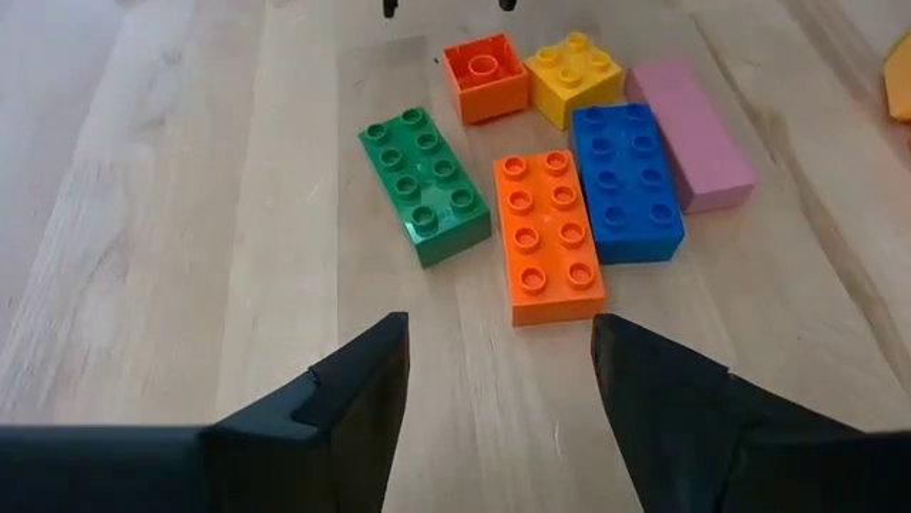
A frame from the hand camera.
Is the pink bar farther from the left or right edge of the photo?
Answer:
left
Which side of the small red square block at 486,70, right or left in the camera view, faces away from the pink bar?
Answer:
left
